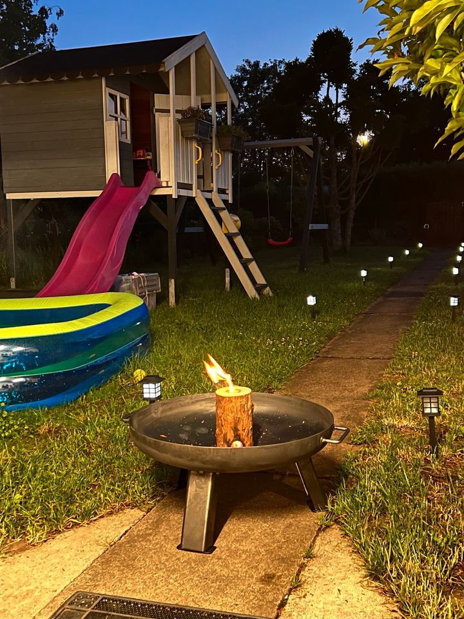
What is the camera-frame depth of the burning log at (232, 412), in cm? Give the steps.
Opposite edges: (234, 386), (234, 446)
True size parallel to the image plane ~ 29.1 cm
Size in pixels = 446 - 386 = 60 px
Focal length ~ 630 px
Depth = focal length * true size / size in pixels = 630 * 29.1 / 60 = 305.6 cm
